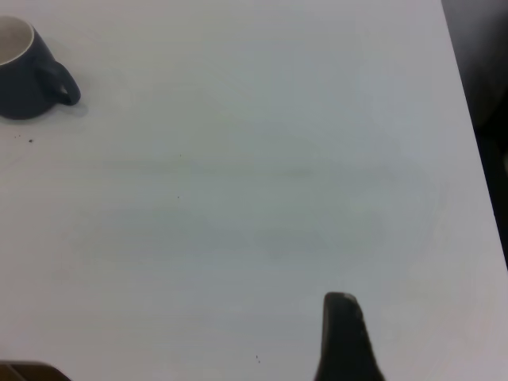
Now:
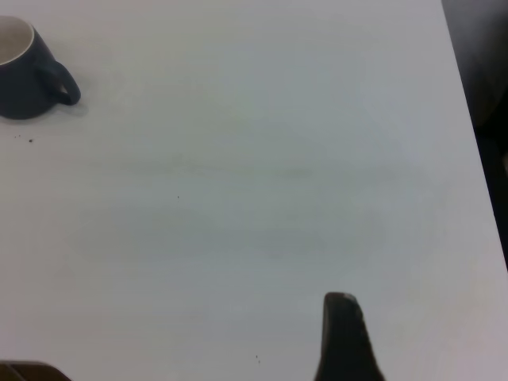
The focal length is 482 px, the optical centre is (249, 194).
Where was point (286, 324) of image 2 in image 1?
[286, 324]
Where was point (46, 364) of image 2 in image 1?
[45, 364]
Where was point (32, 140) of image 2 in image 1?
[32, 140]
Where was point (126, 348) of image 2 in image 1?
[126, 347]
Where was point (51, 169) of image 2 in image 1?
[51, 169]
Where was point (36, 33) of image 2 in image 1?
[36, 33]
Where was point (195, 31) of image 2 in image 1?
[195, 31]
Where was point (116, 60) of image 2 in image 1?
[116, 60]
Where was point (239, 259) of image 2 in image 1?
[238, 259]
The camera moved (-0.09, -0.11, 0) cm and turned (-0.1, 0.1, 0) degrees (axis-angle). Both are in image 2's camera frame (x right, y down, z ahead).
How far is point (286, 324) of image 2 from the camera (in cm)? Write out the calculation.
Same point in image 1: (286, 324)
Lens distortion: small
Corrected for the turn = (286, 324) rotated by (0.1, -0.1, 0) degrees = (285, 323)
Parallax in x = 285 − 286 = -1 px, too small to triangulate
Depth by eye ≈ 45.9 cm
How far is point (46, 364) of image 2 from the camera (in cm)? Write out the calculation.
Same point in image 1: (45, 364)
Lens distortion: small
Corrected for the turn = (45, 364) rotated by (0.1, -0.1, 0) degrees = (44, 363)
Parallax in x = 44 − 46 = -2 px, too small to triangulate
Depth by eye ≈ 43.8 cm
